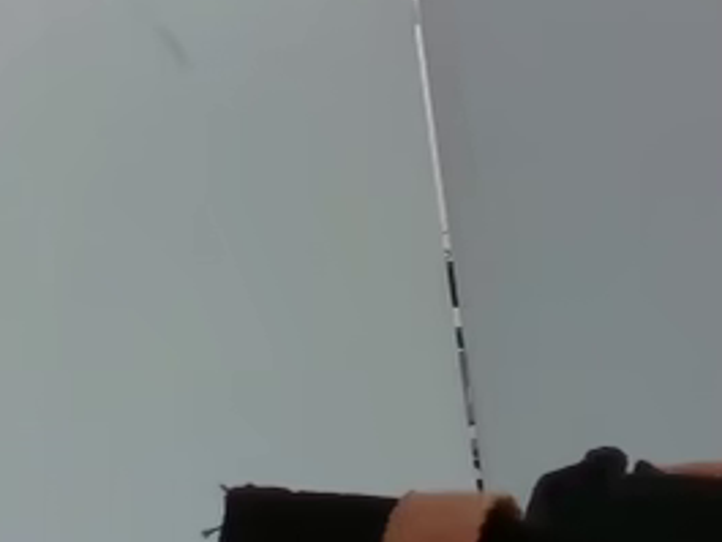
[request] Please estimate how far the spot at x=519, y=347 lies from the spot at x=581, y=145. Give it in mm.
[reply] ~128mm.
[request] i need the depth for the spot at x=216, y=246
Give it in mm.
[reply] ~933mm.
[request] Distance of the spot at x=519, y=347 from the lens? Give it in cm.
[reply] ~95.5cm.
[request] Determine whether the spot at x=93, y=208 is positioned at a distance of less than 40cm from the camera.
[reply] No.
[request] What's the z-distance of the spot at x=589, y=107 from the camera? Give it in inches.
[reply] ~34.9in.
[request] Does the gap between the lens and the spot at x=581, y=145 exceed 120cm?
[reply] No.
